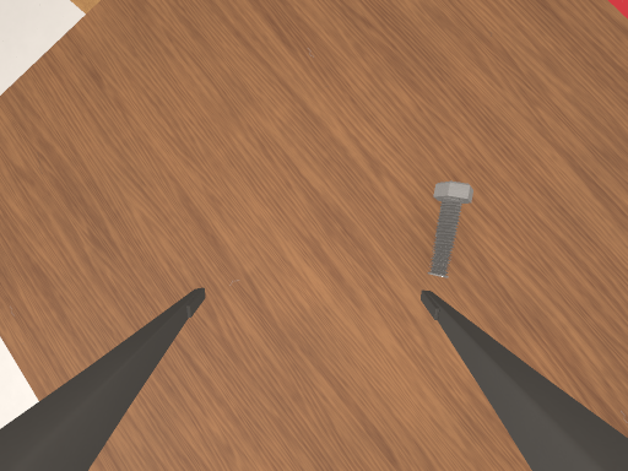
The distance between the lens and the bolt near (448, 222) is 228 mm.
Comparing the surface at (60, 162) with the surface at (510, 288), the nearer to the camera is the surface at (510, 288).
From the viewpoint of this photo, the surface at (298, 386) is 256 mm away.
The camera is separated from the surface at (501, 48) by 245 mm.
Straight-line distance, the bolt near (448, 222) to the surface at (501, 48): 155 mm.
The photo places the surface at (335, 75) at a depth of 263 mm.
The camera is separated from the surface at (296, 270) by 260 mm.
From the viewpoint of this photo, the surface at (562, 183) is 235 mm away.
